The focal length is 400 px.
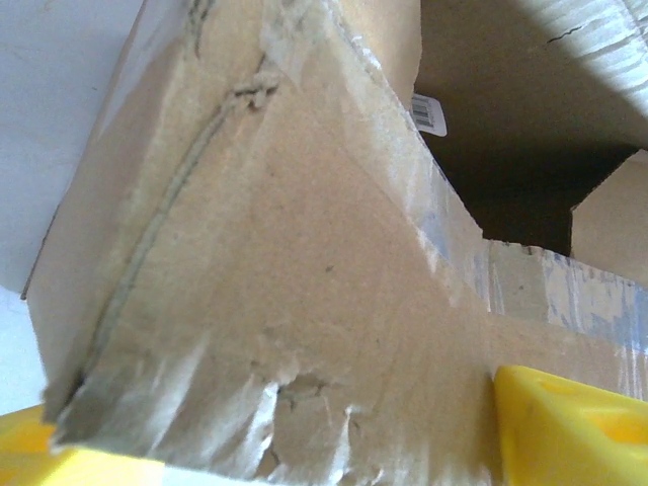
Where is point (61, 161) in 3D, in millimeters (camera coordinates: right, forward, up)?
(-114, 170, 35)

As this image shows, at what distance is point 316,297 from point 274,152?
0.02 metres

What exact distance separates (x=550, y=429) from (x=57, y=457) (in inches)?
3.20

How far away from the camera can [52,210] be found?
0.17 m

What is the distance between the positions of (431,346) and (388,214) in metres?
0.03

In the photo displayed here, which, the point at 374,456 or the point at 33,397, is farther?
the point at 33,397

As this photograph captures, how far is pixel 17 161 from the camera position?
0.16 metres

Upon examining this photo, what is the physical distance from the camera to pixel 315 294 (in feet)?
0.21

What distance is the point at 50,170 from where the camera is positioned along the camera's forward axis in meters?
0.17

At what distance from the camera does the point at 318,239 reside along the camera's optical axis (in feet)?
0.21

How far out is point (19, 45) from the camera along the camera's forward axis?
0.16 meters

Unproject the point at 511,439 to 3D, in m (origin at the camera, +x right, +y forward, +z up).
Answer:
(0.040, 0.085, -0.043)

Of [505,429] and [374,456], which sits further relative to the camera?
[505,429]

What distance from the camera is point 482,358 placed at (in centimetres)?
9.0

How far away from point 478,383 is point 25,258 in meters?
0.17

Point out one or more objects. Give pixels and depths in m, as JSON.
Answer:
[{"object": "cardboard", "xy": [304, 304], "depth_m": 0.063}]

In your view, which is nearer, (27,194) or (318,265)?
(318,265)

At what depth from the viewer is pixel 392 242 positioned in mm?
75
